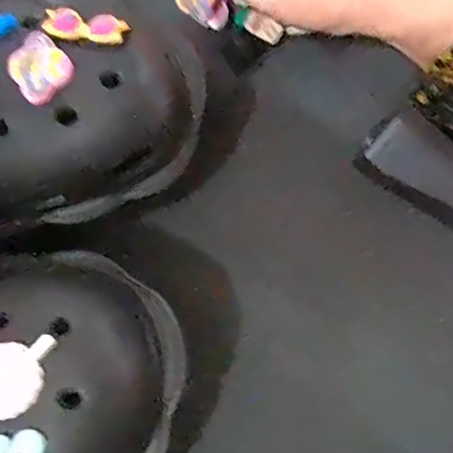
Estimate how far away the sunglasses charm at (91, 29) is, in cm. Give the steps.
Endpoints: (42, 20), (127, 33)
Real size ≈ 3.3 cm
Apparent size = √((127 − 42)² + (33 − 20)²) = 86 px
Focal length ≈ 550 px
Distance from the camera = focal length × real size ÷ apparent size = 550 × 3.3 ÷ 86 = 21.1 cm
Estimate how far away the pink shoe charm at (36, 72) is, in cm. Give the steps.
Endpoints: (25, 37), (70, 82)
Real size ≈ 2.4 cm
Apparent size = √((70 − 25)² + (82 − 37)²) = 64 px
Distance from the camera = focal length × real size ÷ apparent size = 550 × 2.4 ÷ 64 = 20.6 cm
